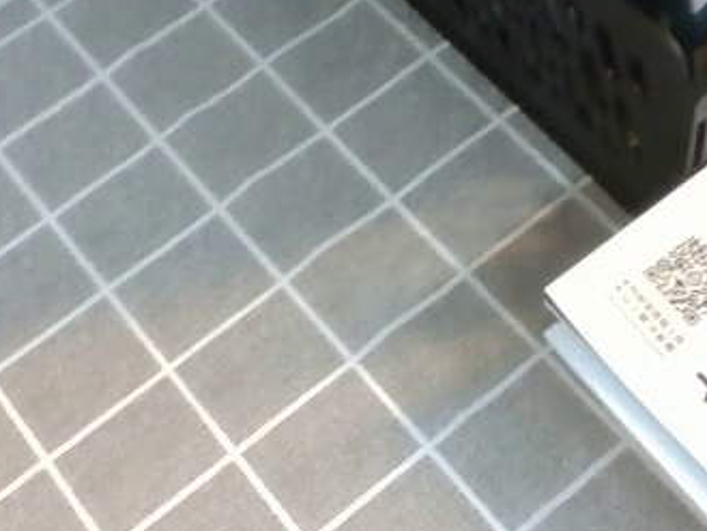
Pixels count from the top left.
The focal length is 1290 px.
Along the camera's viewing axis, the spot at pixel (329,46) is 20.0 in out.
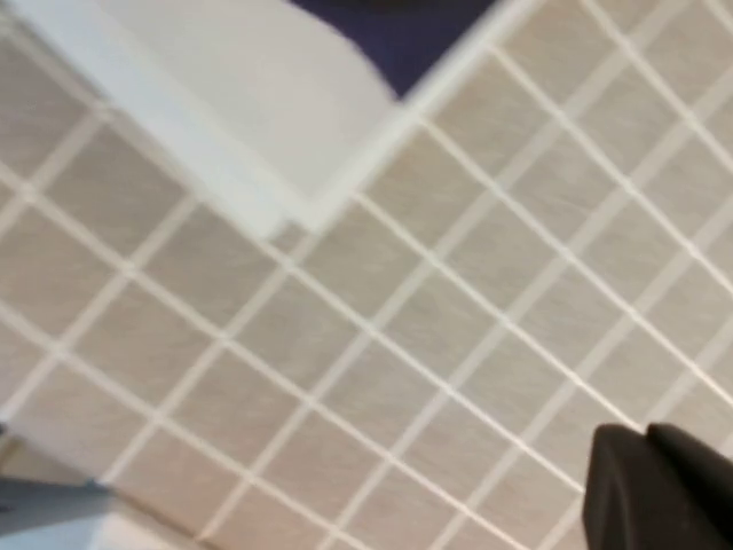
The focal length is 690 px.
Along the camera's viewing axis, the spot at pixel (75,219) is 10.7 in out.
